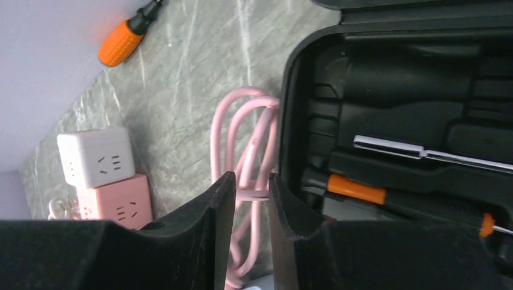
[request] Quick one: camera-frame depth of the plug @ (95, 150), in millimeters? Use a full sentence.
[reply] The plug @ (95, 150) has a depth from the camera of 270 millimetres.
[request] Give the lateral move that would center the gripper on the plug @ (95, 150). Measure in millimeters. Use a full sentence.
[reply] The sideways correction needed to align the end effector with the plug @ (95, 150) is 166 millimetres to the left.
